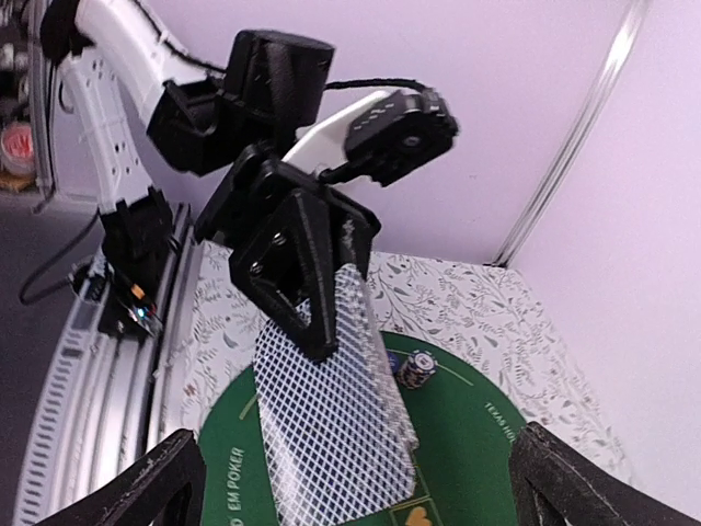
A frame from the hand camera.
- depth at the spot at pixel 449,164: 700 millimeters.
- more distant: the spot at pixel 594,281 or the spot at pixel 636,351: The spot at pixel 594,281.
- the spot at pixel 594,281 to the spot at pixel 645,326 dist: 149 millimeters.
- the spot at pixel 539,133 depth value: 679 millimeters.
- closer: the spot at pixel 645,326 or the spot at pixel 117,205: The spot at pixel 117,205.
- the spot at pixel 200,32 z distance from camera: 461 millimeters.
